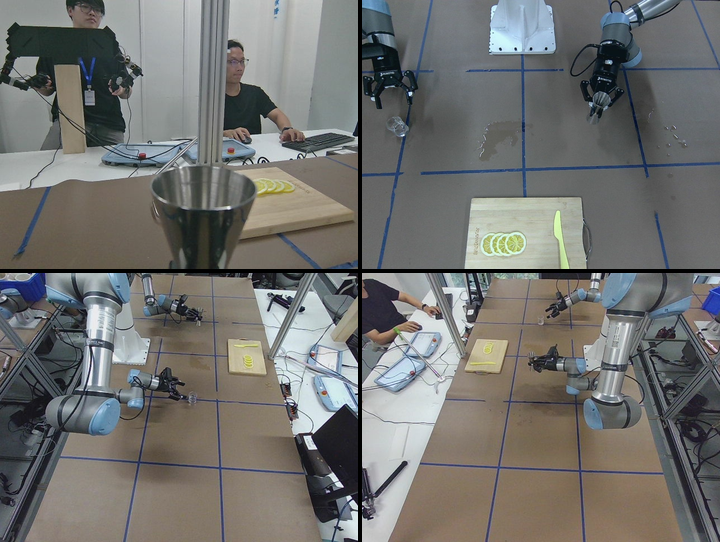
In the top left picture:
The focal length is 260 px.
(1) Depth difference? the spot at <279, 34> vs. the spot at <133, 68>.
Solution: 1395 millimetres
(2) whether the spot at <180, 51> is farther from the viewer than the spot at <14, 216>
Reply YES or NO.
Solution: YES
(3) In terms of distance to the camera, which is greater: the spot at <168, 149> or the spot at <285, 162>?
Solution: the spot at <168, 149>
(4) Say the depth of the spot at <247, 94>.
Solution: 1701 millimetres
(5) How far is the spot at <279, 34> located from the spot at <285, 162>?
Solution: 2190 millimetres
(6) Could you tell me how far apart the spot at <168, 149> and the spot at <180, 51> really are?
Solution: 1637 millimetres
